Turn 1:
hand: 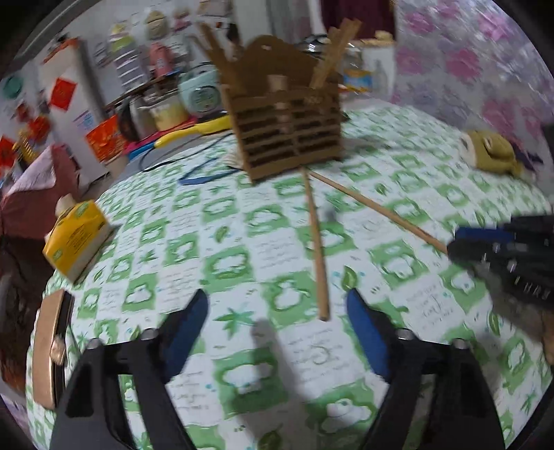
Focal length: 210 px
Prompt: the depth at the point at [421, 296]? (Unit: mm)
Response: 132 millimeters

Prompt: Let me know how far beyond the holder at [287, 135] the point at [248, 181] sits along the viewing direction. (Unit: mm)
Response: 41 millimeters

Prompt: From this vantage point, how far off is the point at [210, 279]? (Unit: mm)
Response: 177 millimeters

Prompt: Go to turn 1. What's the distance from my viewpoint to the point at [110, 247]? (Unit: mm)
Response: 239 millimeters

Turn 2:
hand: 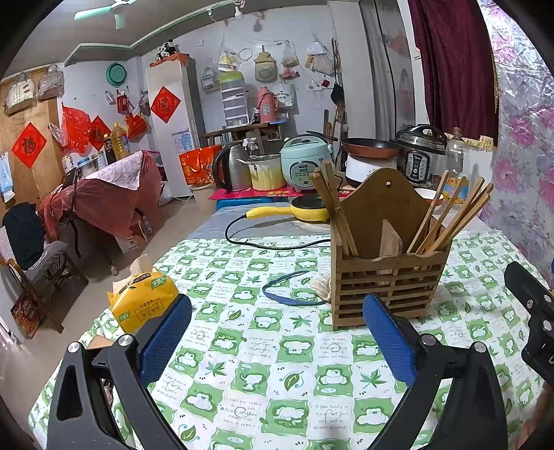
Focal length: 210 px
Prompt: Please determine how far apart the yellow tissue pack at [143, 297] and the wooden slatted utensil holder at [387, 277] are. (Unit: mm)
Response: 331 millimeters

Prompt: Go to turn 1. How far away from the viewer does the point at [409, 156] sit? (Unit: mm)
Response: 274 millimeters

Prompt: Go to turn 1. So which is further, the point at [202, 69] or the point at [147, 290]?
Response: the point at [202, 69]

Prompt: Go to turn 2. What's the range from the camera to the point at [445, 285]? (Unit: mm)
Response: 282 millimeters

